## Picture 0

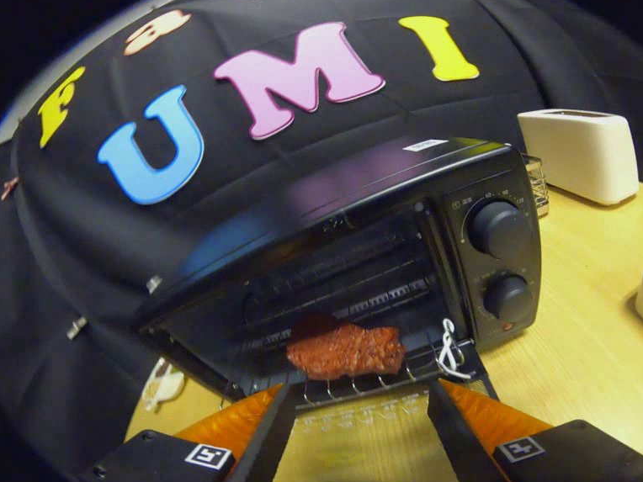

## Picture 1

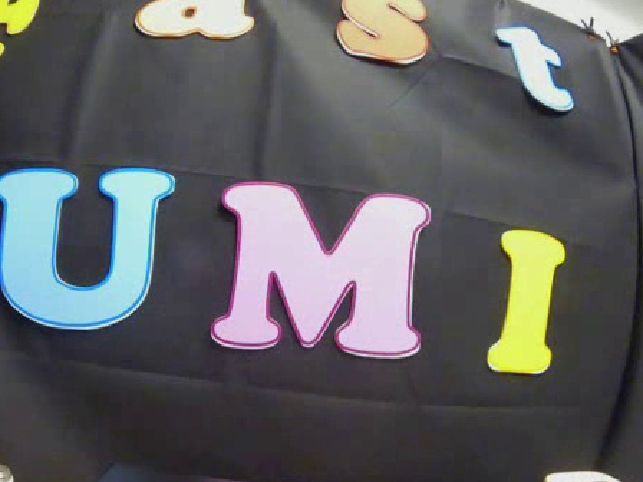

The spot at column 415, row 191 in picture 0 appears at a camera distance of 13.9 centimetres.
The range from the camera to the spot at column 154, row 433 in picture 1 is 67.8 centimetres.
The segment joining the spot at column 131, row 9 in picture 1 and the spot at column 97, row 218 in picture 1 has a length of 54.1 centimetres.
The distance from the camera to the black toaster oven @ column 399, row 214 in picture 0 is 14.6 centimetres.
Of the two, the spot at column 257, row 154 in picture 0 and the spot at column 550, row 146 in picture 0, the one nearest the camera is the spot at column 550, row 146 in picture 0.
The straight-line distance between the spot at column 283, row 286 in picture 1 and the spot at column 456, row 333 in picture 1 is 32.7 centimetres.
